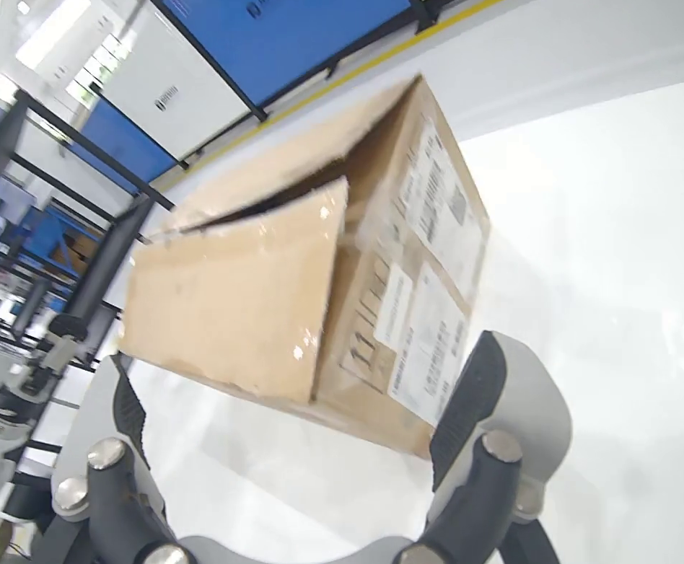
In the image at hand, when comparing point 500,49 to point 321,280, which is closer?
point 321,280

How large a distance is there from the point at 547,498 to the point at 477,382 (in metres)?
0.205

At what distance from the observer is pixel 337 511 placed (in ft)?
0.966

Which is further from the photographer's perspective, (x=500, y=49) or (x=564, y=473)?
(x=500, y=49)

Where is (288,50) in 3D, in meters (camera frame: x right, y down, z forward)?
(-0.381, -1.630, 2.559)

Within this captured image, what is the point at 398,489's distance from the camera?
276mm

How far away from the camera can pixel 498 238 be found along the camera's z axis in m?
0.343

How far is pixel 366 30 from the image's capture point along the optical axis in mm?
2393

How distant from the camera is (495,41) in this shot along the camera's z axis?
5.609ft

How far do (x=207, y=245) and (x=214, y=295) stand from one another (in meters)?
0.048

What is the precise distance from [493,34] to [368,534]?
2.148 metres

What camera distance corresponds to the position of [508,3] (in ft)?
5.983

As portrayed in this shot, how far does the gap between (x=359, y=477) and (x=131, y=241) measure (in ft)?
2.738

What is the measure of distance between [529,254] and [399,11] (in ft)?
8.377

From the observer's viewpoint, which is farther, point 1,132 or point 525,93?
point 525,93

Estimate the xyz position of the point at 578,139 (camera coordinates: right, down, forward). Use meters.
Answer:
(0.221, -0.132, 0.345)

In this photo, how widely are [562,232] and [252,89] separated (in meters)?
3.112

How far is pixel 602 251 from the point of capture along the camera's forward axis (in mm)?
282

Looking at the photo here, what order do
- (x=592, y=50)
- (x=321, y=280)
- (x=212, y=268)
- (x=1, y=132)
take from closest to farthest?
(x=321, y=280), (x=212, y=268), (x=1, y=132), (x=592, y=50)

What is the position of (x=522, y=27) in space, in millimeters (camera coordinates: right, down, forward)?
(805, -1134, 1650)

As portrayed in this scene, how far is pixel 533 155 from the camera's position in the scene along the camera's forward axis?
1.201ft

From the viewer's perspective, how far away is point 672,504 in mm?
185

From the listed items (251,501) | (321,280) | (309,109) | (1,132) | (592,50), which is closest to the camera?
(321,280)
